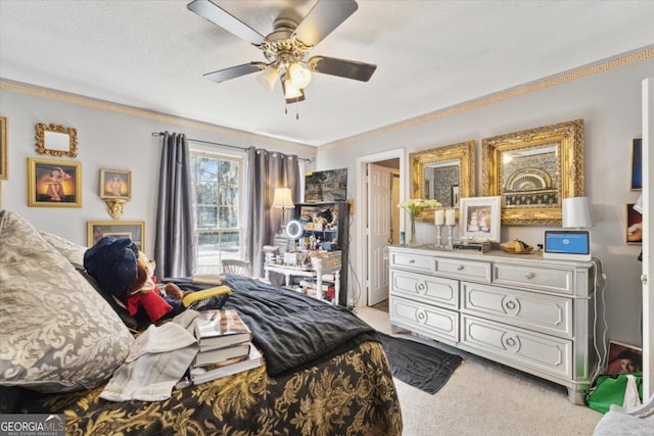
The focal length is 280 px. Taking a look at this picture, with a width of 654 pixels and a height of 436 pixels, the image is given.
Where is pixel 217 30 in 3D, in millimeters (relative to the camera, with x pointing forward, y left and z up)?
(1782, 699, 1196)

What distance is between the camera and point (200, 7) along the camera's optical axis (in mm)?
1260

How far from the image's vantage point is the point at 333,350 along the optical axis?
1229 mm

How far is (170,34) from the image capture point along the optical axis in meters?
1.81

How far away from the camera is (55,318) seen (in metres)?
0.81

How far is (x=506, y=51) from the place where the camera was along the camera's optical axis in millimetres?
2023

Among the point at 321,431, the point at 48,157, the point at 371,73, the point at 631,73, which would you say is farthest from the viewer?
the point at 48,157

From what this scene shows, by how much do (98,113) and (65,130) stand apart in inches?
12.8

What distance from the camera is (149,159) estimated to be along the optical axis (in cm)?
314

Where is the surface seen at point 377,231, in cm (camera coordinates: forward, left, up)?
(429, -77, -20)

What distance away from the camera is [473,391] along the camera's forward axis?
2.11 metres

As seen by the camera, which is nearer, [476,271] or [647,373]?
[647,373]

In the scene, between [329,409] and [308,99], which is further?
[308,99]

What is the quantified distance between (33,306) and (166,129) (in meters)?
2.94

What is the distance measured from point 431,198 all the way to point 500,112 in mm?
1053

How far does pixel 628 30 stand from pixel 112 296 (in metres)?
3.35

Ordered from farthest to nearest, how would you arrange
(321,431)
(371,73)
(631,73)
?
(631,73), (371,73), (321,431)

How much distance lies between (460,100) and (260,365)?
3.01 metres

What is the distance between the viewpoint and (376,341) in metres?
1.38

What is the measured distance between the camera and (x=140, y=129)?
3.07m

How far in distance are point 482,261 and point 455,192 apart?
3.05 ft

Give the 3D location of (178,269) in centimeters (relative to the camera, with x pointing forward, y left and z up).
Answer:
(321, 171, -59)

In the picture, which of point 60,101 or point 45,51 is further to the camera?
point 60,101
